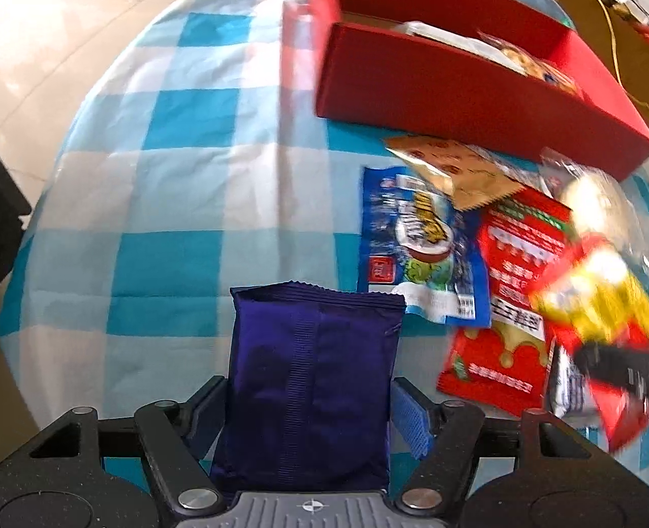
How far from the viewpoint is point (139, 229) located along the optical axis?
0.584 feet

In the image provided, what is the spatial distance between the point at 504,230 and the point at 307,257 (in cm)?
11.2

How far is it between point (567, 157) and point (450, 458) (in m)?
0.243

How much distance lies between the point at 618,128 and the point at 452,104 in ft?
0.458

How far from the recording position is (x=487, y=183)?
19.4 centimetres

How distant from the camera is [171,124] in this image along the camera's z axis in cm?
20.9

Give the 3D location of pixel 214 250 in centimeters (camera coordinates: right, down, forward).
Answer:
(-5.3, -0.7, 17.9)

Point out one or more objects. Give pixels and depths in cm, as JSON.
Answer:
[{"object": "counter", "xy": [191, 184], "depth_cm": 19.3}, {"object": "purple packet", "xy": [311, 387], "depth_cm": 13.7}]

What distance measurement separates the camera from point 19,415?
0.994 feet

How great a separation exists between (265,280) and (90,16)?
999 mm

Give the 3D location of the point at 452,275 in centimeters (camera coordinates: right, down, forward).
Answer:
(6.4, 0.5, 18.3)

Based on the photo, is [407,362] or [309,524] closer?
[309,524]

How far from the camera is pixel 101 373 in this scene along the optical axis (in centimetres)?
14.4

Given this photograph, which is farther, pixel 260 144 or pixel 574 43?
pixel 574 43

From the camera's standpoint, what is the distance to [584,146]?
23.2cm

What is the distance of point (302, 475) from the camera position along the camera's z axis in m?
0.125

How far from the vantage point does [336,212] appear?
199 mm

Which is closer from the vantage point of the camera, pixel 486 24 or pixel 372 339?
pixel 372 339
